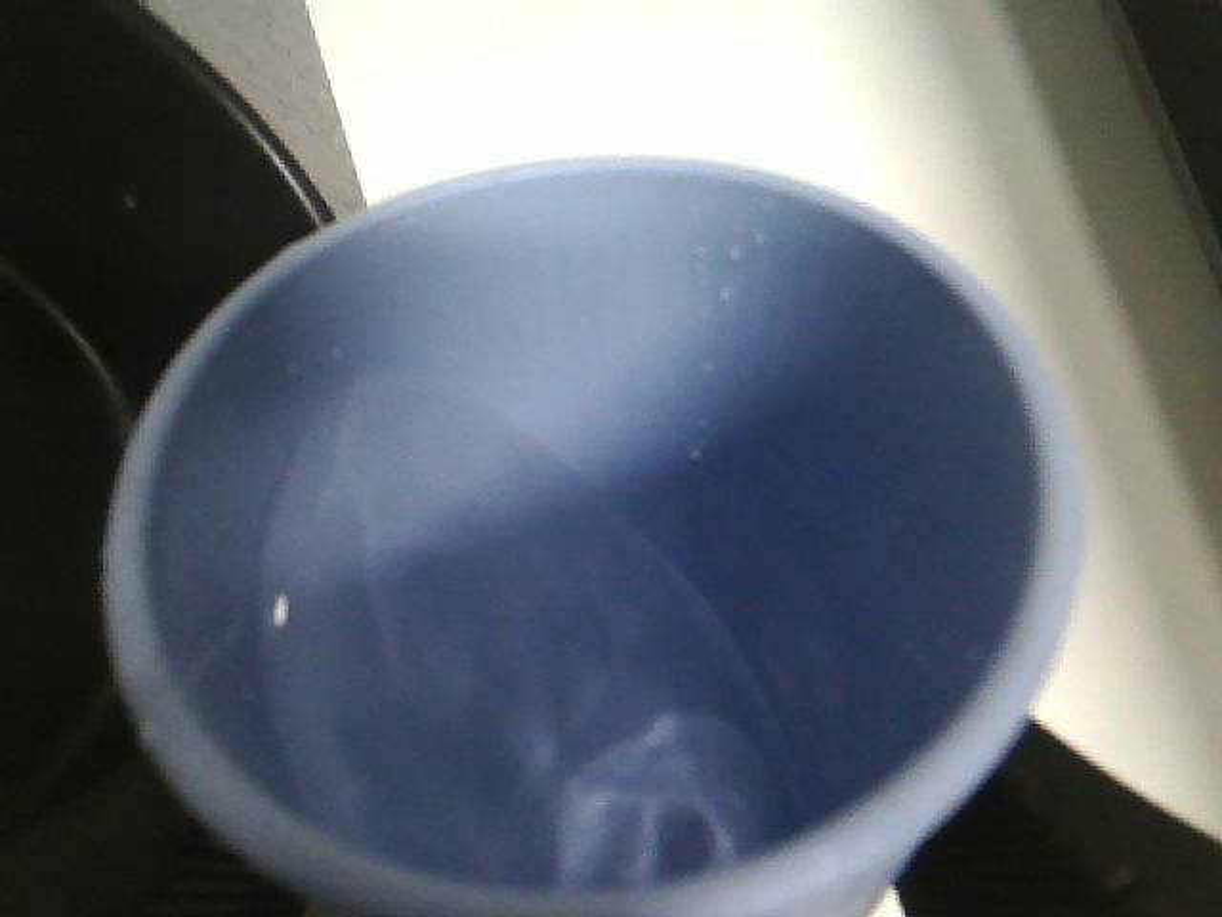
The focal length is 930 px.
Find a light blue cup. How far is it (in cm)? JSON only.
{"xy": [592, 543], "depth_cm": 13.6}
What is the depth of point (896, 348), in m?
0.103
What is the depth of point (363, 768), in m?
0.080
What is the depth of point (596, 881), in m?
0.129
